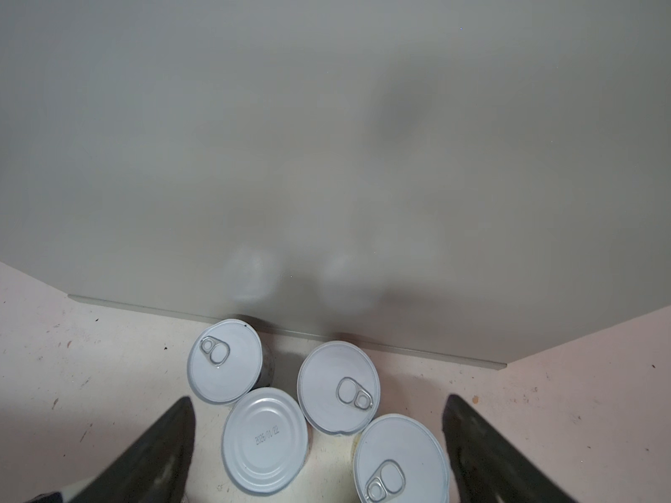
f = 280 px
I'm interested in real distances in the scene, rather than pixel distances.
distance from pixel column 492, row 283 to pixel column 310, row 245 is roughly one hundred six millimetres
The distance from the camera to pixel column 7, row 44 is seventy-eight millimetres.
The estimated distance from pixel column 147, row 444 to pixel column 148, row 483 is eight millimetres.
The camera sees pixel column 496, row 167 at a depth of ninety-nine millimetres.
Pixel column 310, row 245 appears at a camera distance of one hundred fifty-nine millimetres.
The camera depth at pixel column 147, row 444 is sixty-nine millimetres.
